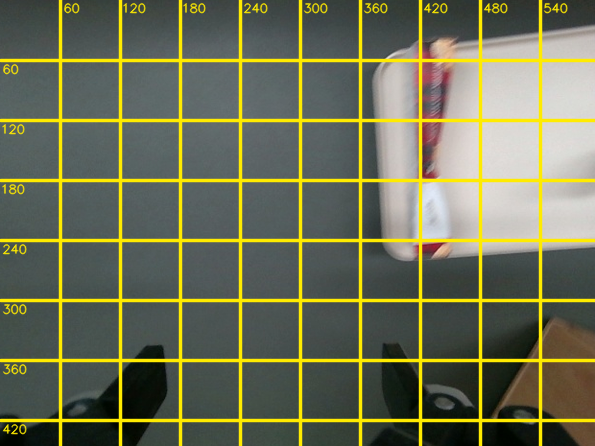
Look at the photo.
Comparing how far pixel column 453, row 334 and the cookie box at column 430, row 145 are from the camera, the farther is pixel column 453, row 334.
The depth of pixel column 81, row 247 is 555 millimeters.
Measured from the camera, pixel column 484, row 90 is 464 millimeters away.
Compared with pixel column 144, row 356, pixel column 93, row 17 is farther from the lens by 351 millimeters.
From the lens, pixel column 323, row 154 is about 498 millimeters away.
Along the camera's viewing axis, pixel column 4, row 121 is 523 millimeters out.
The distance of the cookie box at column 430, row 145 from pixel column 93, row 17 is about 458 millimeters.
